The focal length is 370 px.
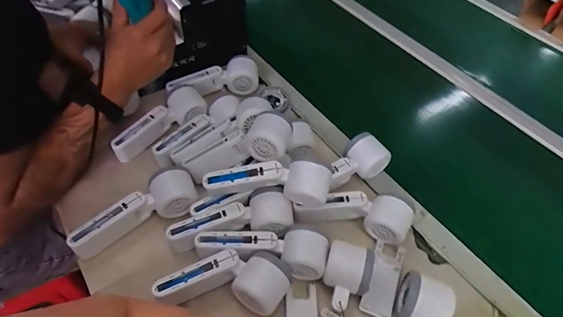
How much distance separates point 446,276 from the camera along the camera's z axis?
48.8cm

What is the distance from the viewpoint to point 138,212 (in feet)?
1.588

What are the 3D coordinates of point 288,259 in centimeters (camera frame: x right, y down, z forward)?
(0.8, 12.4, 44.8)

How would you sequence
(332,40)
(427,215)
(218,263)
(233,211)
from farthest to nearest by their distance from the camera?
(332,40) > (427,215) > (233,211) > (218,263)

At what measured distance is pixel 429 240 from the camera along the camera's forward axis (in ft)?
1.716

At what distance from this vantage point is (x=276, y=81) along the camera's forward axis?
71.4cm

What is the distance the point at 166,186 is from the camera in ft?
1.677

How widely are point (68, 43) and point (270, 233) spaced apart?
423mm

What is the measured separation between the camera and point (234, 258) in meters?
0.445

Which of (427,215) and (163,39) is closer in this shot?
(163,39)

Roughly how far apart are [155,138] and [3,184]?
0.680 ft

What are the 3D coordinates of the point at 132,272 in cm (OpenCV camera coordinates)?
(-19.2, 14.6, 46.9)

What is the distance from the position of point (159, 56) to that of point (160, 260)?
10.91 inches

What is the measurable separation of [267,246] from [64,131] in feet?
0.995

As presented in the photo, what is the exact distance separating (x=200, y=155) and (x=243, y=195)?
89 millimetres

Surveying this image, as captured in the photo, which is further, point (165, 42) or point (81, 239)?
point (165, 42)

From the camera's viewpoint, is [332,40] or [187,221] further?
[332,40]

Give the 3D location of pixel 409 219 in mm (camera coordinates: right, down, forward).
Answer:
(175, 84, 500)

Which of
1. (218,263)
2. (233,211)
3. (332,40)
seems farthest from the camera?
(332,40)

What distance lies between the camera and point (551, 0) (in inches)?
34.80

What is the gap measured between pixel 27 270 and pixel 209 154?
1.237 ft

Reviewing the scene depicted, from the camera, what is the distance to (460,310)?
469 mm

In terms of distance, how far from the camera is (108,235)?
46.3 cm
